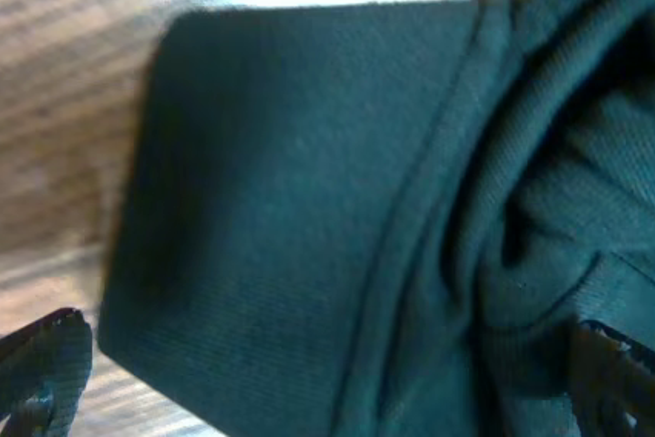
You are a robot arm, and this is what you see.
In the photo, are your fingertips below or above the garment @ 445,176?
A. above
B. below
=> B
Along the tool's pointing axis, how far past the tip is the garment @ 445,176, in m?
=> 0.019 metres.
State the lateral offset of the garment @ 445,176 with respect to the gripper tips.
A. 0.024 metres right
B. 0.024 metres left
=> A
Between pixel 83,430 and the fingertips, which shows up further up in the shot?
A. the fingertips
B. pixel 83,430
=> A
